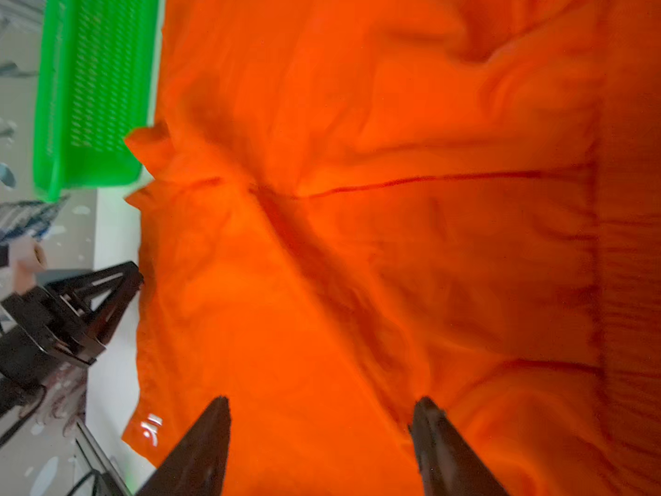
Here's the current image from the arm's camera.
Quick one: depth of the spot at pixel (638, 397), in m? 0.101 m
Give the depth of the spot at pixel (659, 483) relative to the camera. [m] 0.096 m
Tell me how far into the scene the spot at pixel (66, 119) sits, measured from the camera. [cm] 33.7 cm
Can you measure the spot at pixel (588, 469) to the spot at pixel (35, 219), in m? 0.810 m
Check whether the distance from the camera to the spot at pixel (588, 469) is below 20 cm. yep
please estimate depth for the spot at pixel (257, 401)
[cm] 22.9 cm
